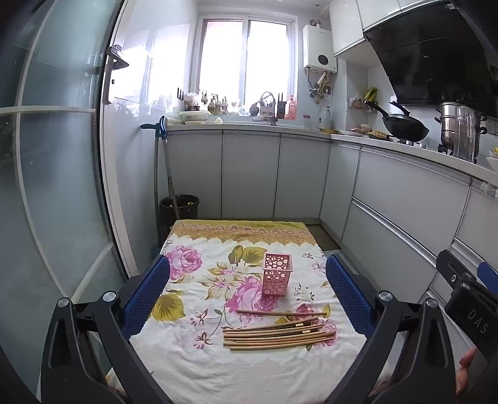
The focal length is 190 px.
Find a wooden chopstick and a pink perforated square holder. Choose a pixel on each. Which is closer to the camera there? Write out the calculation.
Wooden chopstick: at (299, 321), depth ≈ 39.6 cm
Pink perforated square holder: at (272, 282), depth ≈ 47.8 cm
Depths: 39.6 < 47.8
Closer to the camera: wooden chopstick
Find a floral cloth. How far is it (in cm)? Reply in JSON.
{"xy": [217, 277], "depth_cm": 55.4}
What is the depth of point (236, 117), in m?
1.734
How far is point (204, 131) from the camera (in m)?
1.221
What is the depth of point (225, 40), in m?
1.514
